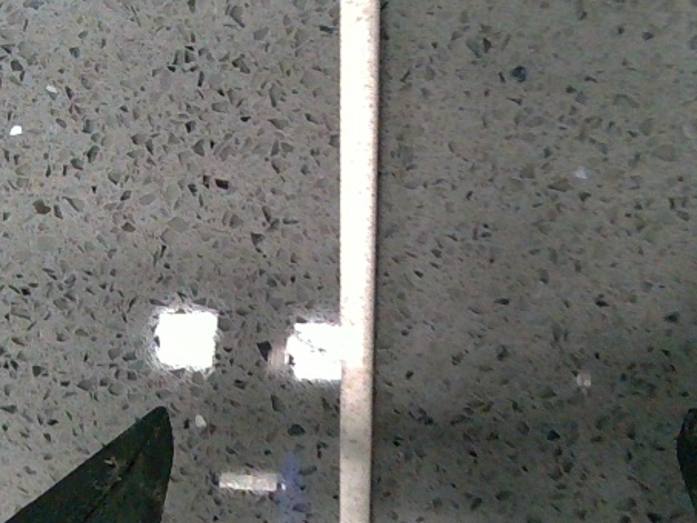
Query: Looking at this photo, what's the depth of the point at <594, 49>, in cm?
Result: about 11.1 cm
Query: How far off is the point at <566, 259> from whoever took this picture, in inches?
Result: about 4.5 in
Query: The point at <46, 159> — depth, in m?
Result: about 0.125 m
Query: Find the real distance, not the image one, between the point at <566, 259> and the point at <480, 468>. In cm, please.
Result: about 4.5 cm
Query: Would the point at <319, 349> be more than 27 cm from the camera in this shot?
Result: no
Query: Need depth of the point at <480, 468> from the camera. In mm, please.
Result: about 120 mm
